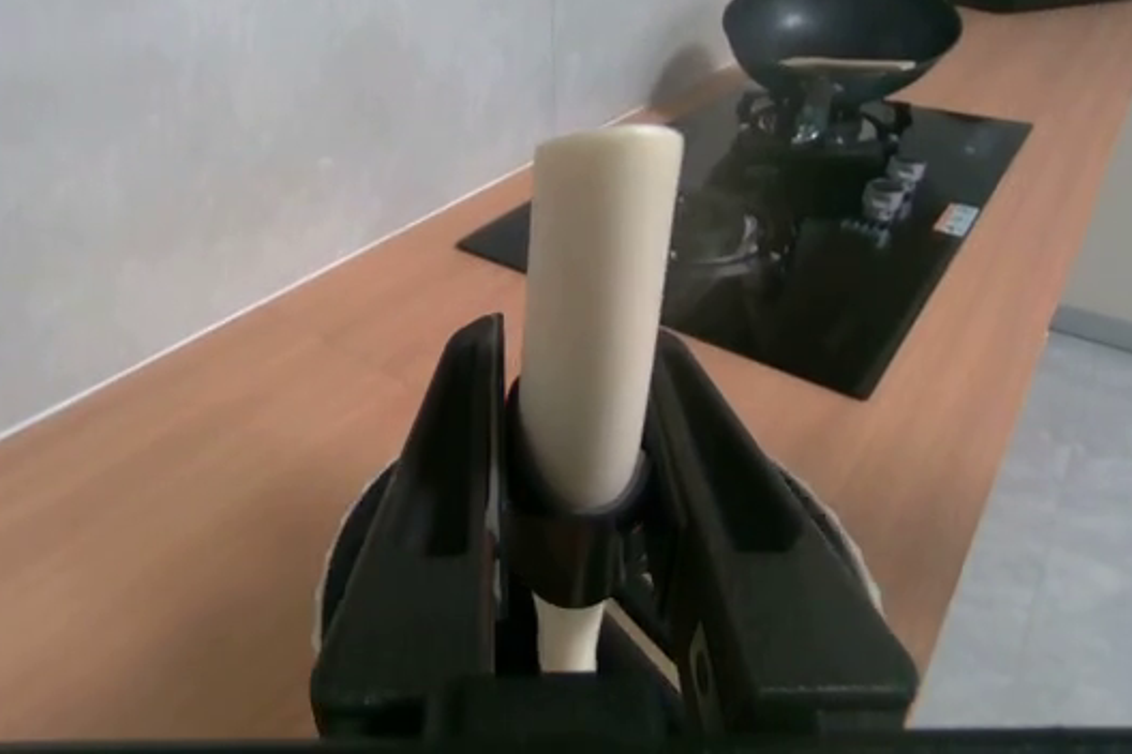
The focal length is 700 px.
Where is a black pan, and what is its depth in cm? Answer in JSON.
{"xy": [852, 22], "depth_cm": 94.7}
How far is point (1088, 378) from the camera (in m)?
1.490
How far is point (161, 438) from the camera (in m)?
0.530
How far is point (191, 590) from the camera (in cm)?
42.2
